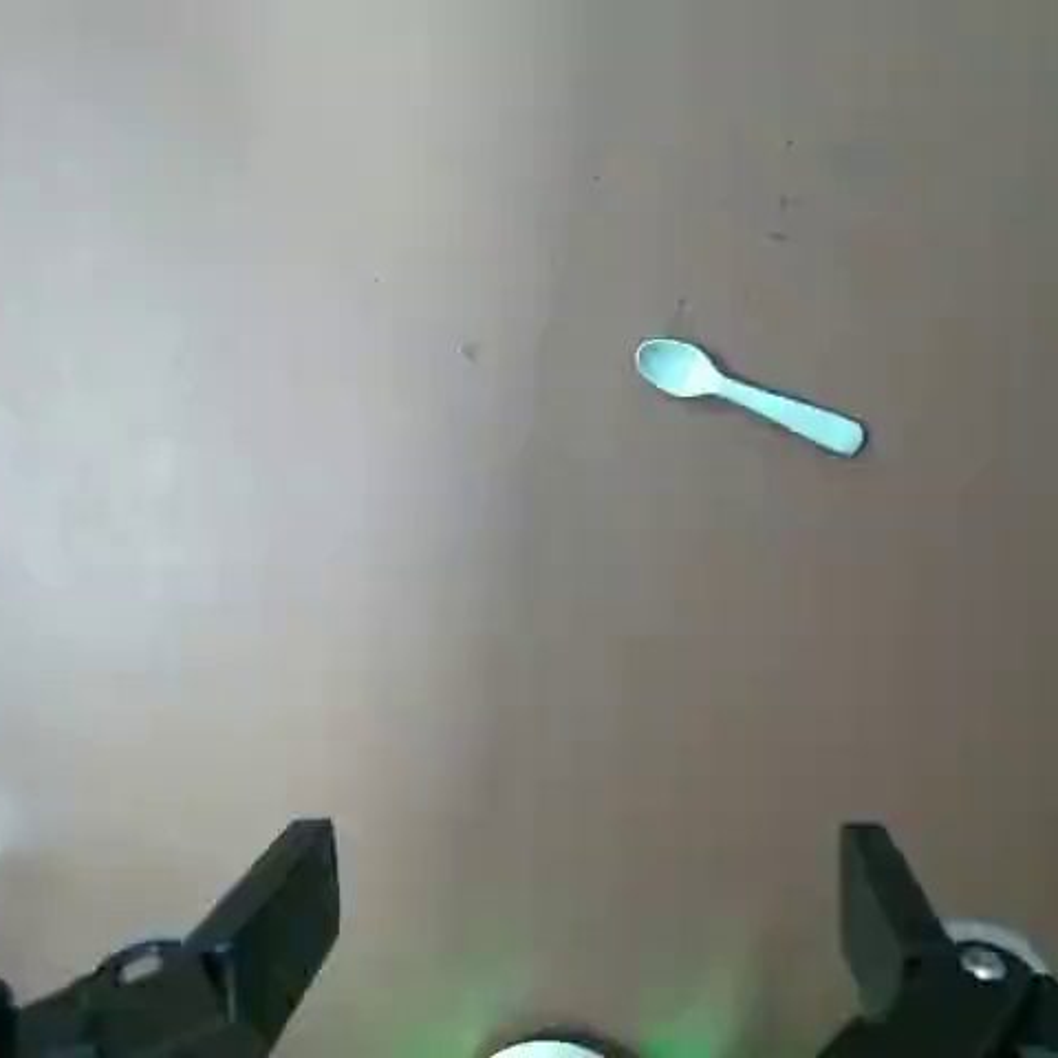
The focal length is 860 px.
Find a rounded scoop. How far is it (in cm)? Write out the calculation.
Pixel: (675, 364)
Edges: (638, 366), (715, 366)
Apparent size = 715 - 638 = 77 px
Real size ≈ 5.0 cm
Depth = focal length × real size / apparent size = 860 × 5.0 / 77 = 55.8 cm
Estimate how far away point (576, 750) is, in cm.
61.3
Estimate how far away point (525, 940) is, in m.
0.645
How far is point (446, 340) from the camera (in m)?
0.555
